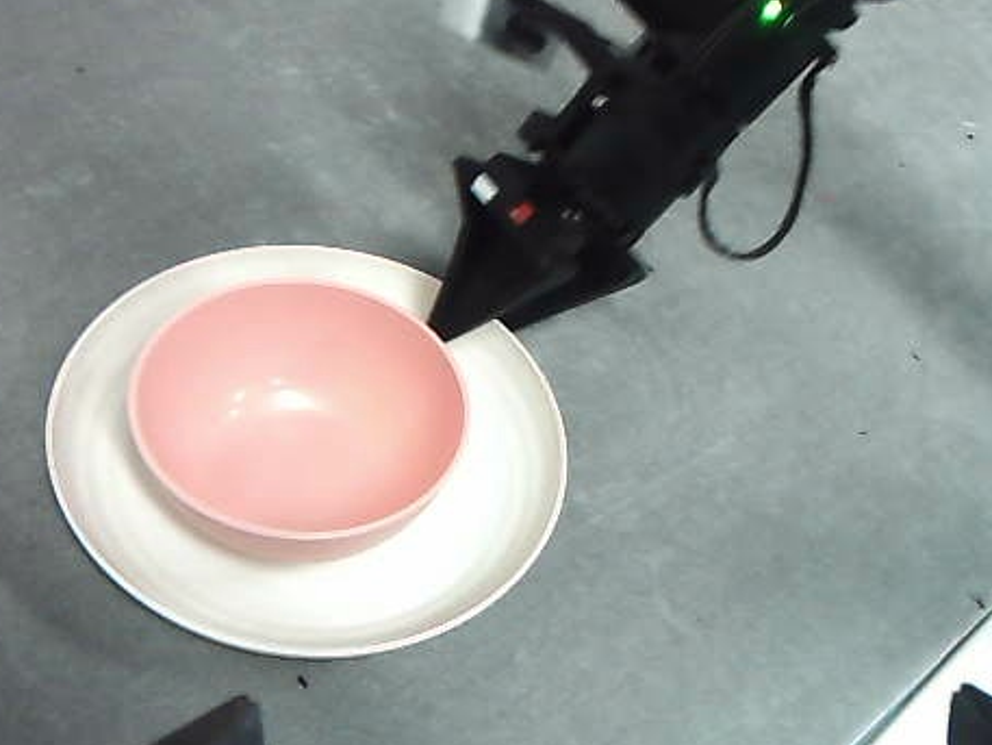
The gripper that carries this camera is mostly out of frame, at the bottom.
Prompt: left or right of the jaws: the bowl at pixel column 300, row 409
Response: Left

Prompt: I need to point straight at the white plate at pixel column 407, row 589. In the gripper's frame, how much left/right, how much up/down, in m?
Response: 0.08 m left; 0.11 m down

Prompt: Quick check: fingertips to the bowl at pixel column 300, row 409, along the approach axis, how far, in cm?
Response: 31 cm

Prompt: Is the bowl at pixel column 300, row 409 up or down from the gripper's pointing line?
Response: Down

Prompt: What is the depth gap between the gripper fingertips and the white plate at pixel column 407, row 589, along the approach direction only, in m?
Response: 0.25 m

